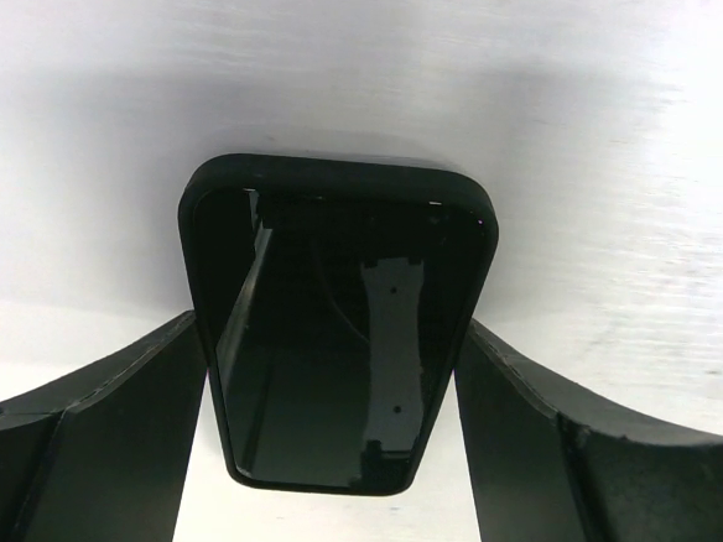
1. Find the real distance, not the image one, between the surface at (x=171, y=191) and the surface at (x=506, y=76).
approx. 0.085 metres
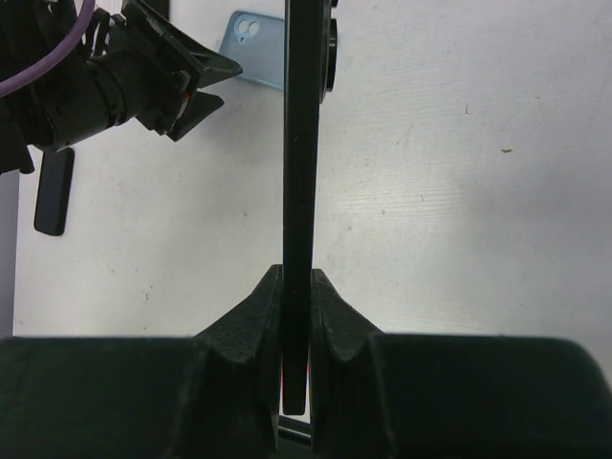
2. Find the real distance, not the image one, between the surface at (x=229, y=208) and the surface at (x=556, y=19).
approx. 0.360 metres
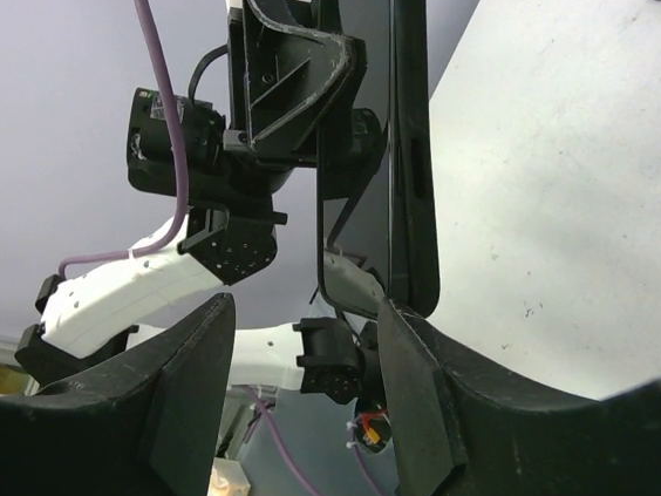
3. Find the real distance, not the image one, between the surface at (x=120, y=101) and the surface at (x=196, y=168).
approx. 0.395 metres
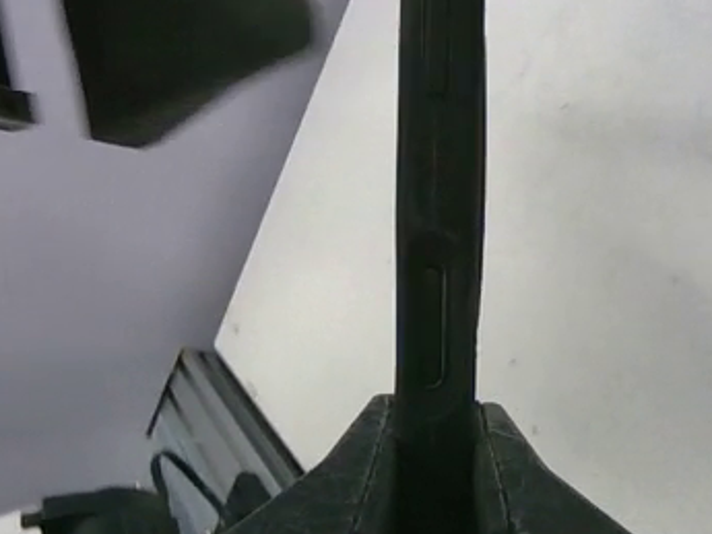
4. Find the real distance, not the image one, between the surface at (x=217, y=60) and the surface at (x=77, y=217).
approx. 0.514 metres
